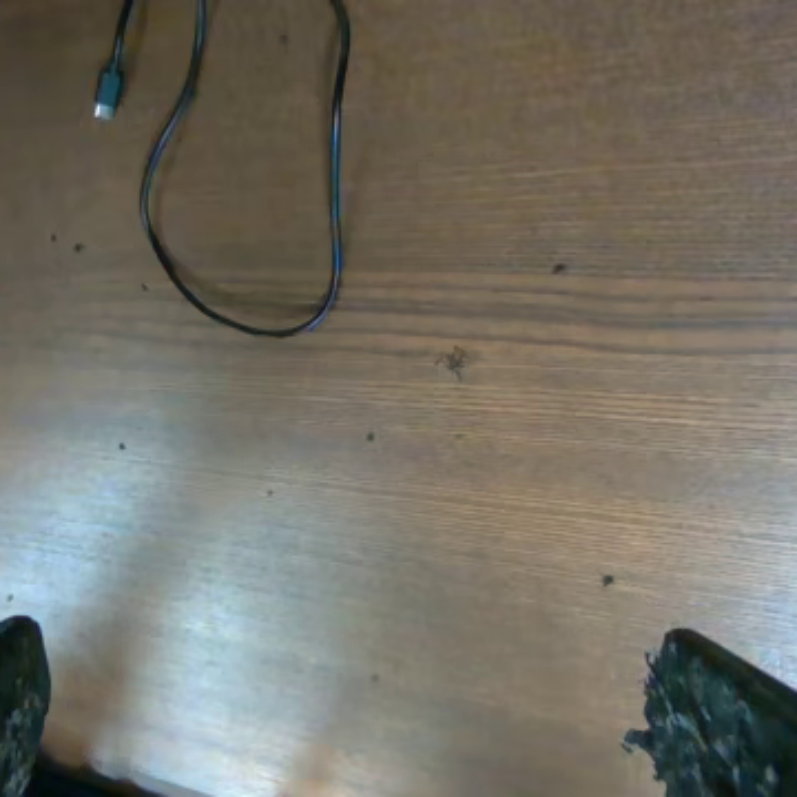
(1) Quick one: lateral offset from the jaws to the small plug?
(A) 11.8 cm to the right
(B) 11.8 cm to the left
Solution: (B)
(2) Quick check: fingertips to the small plug, along the approach axis, how far?
(A) 49.2 cm
(B) 10.3 cm
(C) 29.2 cm
(D) 17.3 cm
Solution: (C)
(3) Up or down from the gripper's aim in the wrist cam: how far to the small plug?
(A) 6.7 cm down
(B) 6.7 cm up
Solution: (B)
